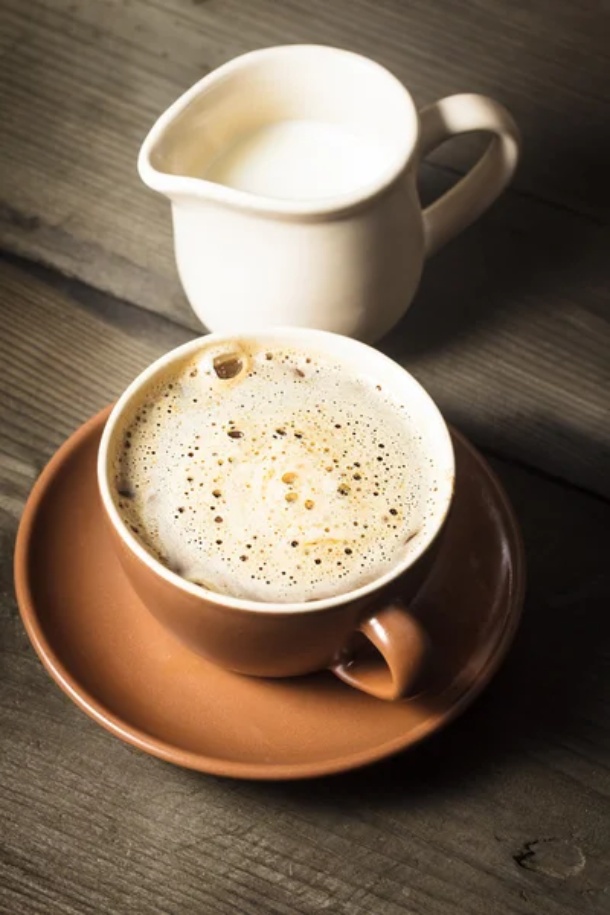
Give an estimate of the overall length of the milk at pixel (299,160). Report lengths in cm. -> Somewhere around 5.6 centimetres.
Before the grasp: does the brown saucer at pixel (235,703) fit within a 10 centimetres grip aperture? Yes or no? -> No.
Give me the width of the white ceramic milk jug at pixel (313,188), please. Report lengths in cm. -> I'd put it at 8.5 centimetres.
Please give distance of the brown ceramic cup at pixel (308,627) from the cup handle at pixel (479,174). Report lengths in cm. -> Best guess: 18.7 centimetres.
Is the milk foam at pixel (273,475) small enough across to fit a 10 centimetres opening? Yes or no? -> Yes.
